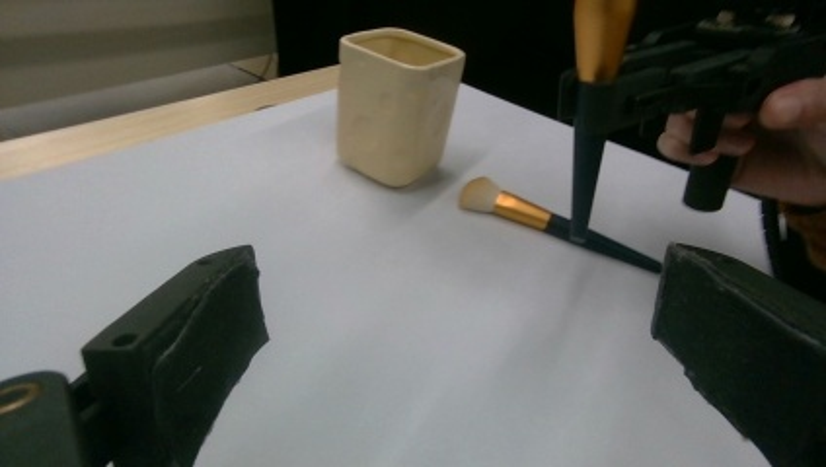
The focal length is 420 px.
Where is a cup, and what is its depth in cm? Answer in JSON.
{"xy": [398, 102], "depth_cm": 31.2}
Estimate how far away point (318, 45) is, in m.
1.215
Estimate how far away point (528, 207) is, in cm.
35.3
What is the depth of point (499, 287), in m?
0.296
